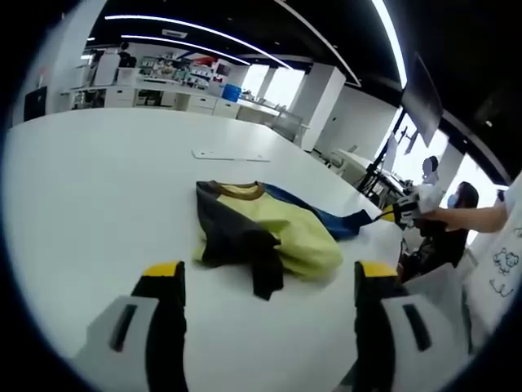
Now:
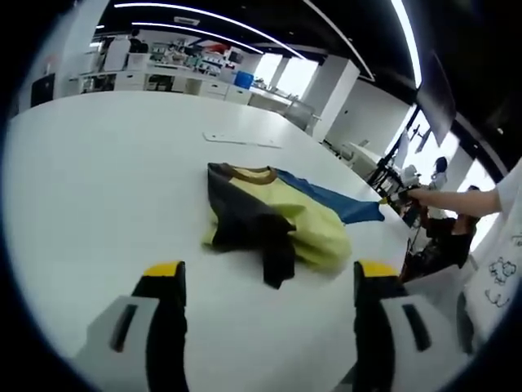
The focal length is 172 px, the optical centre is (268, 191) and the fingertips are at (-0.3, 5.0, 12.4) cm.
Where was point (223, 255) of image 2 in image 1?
[213, 270]
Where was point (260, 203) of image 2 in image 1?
[246, 220]
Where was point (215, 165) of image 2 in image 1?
[204, 183]
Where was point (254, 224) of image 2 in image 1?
[241, 241]
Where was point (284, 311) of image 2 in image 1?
[275, 320]
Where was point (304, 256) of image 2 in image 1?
[292, 268]
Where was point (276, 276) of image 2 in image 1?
[265, 288]
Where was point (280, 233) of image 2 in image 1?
[267, 248]
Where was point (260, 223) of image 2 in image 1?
[247, 239]
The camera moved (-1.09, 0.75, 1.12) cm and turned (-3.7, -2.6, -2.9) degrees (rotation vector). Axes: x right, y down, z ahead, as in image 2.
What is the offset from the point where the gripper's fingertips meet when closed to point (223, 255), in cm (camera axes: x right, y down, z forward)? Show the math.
In image 1: (213, 270)
Lens distortion: too large to triangulate
Depth ≈ 21.2 cm
Right of the camera ≈ -5.9 cm
Down from the camera ≈ 8.4 cm
From the fingertips = (right, down, depth) - fingertips = (-5.9, 8.4, 21.2) - (-0.3, 5.0, 12.4) = (-5.6, 3.4, 8.8) cm
Between the fingers? no
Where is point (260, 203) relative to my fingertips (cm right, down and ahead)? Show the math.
In image 1: (246, 220)
Lens distortion: small
With the camera's turn undone = (246, 220) rotated by (3.7, 2.6, 2.9) degrees = (253, 208)
Shift in x = 253 - 260 = -7 px, too small to triangulate
Depth ≈ 24.2 cm
Right of the camera = (x - centre x) · depth / focal length = (260 - 268) · 24.2 / 172 = -1.1 cm
Down from the camera = (y - centre y) · depth / focal length = (203 - 191) · 24.2 / 172 = 1.7 cm
From the fingertips = (right, down, depth) - fingertips = (-1.1, 1.7, 24.2) - (-0.3, 5.0, 12.4) = (-0.8, -3.3, 11.8) cm
Between the fingers? no
